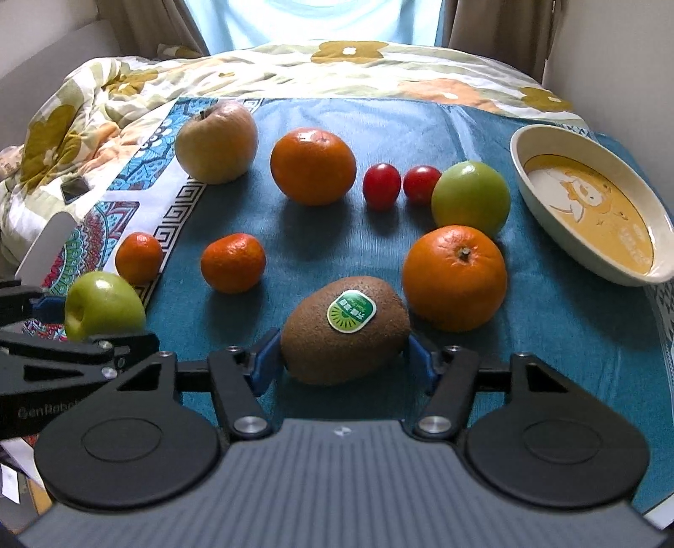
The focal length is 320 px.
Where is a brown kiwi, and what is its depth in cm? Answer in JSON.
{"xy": [319, 354], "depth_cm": 12.0}
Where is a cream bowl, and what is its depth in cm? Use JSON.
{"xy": [609, 232], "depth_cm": 20.8}
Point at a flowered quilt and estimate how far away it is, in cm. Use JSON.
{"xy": [106, 109], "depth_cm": 73.8}
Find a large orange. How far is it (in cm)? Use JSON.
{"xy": [455, 276], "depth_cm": 14.5}
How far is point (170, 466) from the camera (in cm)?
4.0
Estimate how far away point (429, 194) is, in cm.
22.0
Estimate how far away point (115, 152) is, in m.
0.683
